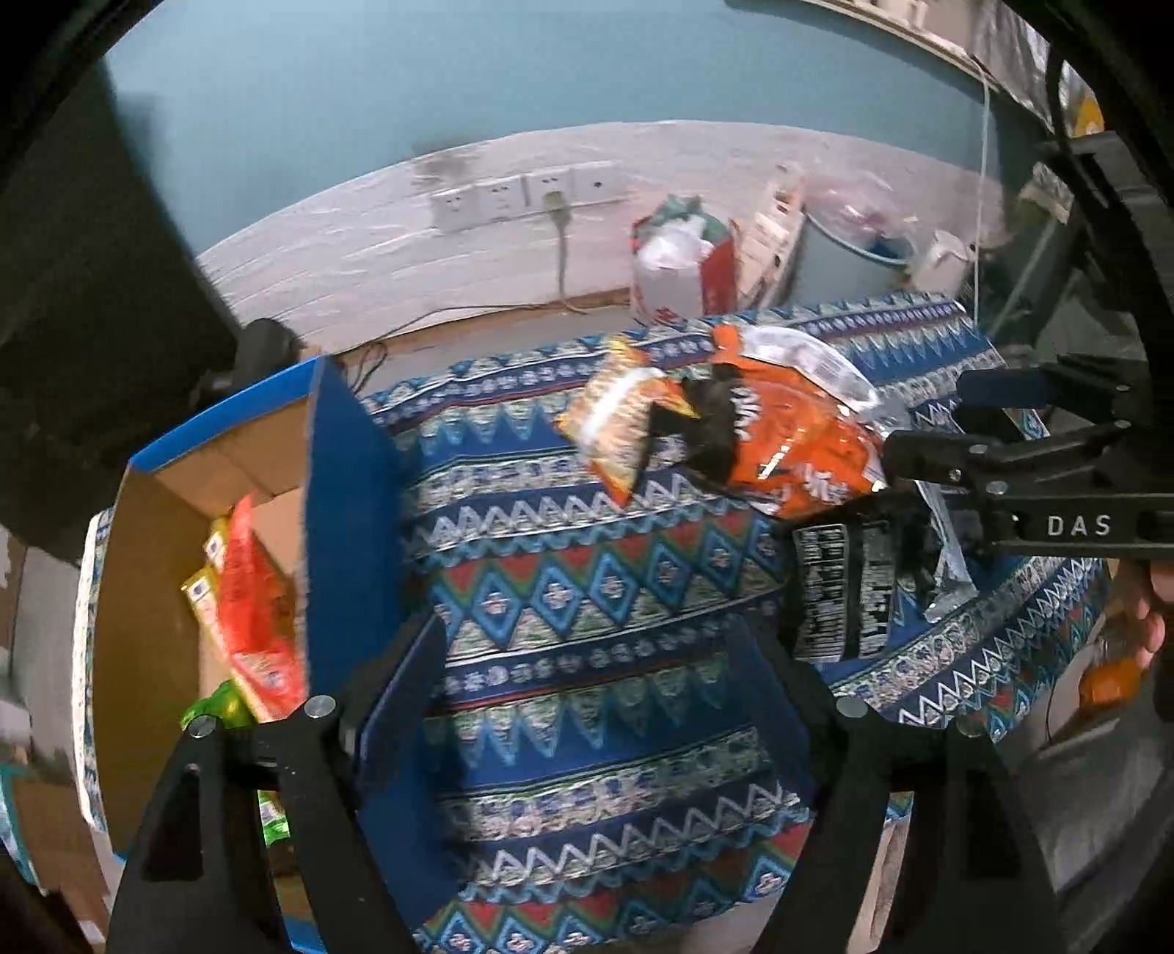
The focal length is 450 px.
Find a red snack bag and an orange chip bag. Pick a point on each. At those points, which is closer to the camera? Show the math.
Red snack bag: pixel (254, 610), depth ≈ 17.5 cm
Orange chip bag: pixel (609, 412), depth ≈ 26.5 cm
Compare the depths: 17.5 < 26.5
Closer: red snack bag
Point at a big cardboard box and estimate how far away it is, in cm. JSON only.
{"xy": [295, 442], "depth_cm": 27.0}
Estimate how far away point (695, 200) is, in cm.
66.3
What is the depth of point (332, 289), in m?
0.742
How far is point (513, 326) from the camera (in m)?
0.913
